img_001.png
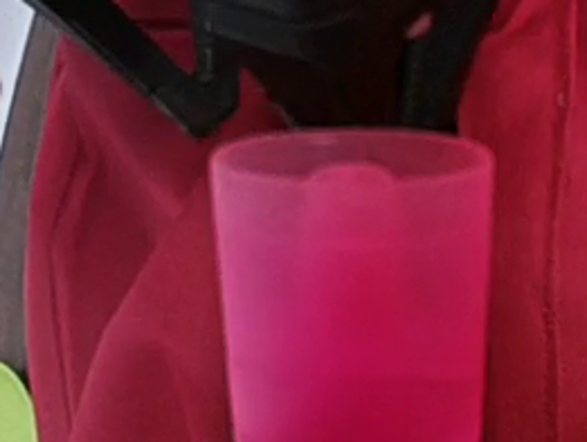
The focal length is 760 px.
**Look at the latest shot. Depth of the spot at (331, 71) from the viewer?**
Approx. 9.2 centimetres.

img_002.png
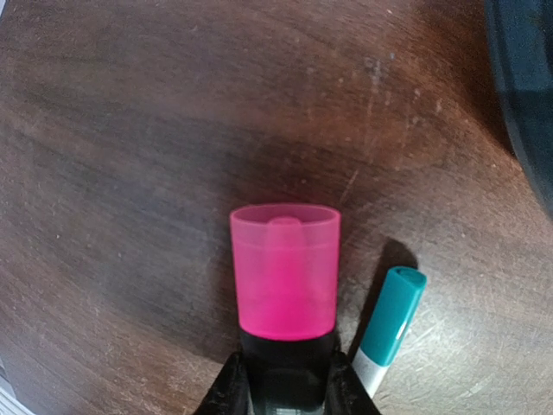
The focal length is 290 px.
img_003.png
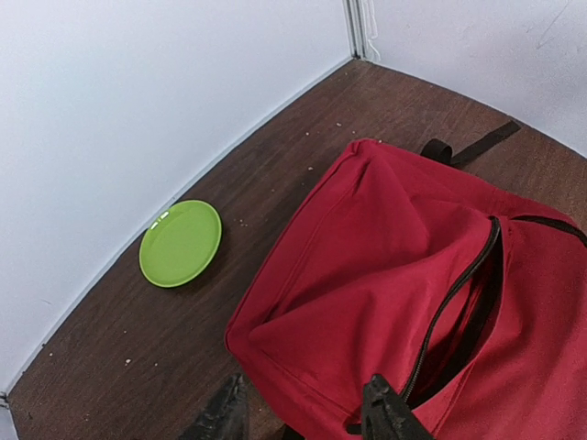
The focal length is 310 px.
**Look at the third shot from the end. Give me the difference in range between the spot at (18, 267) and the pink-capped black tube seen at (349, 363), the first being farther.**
Approx. 43.3 centimetres.

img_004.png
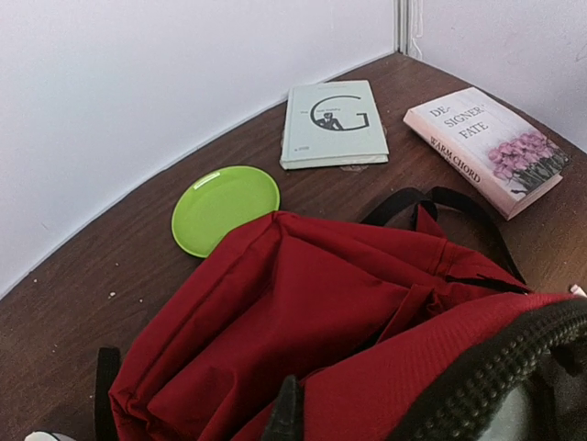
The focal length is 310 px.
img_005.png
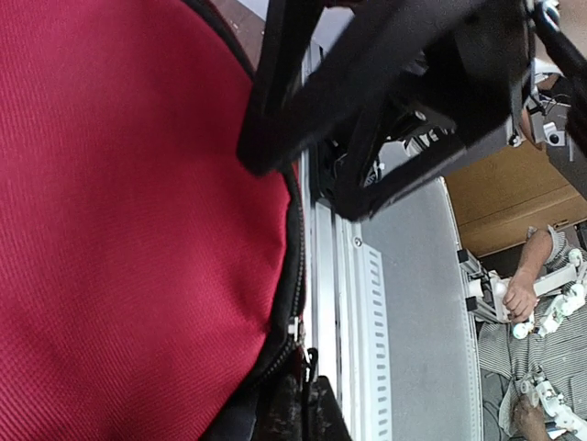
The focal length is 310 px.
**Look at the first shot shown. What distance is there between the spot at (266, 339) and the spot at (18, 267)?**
Approx. 46.9 centimetres.

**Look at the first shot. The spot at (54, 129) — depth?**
Approx. 28.0 centimetres.

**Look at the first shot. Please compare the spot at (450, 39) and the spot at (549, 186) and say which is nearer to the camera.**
The spot at (450, 39).

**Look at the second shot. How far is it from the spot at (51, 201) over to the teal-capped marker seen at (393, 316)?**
Approx. 12.2 centimetres.

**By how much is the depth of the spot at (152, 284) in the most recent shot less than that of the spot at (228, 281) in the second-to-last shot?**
23.5 centimetres.

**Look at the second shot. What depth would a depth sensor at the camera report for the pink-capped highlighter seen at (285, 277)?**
Approx. 6.6 centimetres.

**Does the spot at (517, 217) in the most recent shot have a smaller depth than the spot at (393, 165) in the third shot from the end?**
No.

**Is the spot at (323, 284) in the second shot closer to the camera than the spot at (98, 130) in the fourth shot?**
Yes.

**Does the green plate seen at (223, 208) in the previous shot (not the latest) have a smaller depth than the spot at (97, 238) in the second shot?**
No.

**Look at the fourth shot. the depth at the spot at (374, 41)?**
Approx. 61.3 centimetres.

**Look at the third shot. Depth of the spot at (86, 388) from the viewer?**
Approx. 36.6 centimetres.

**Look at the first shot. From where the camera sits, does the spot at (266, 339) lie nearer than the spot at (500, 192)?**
Yes.

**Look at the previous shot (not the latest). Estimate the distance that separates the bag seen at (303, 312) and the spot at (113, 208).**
Approx. 40.3 centimetres.

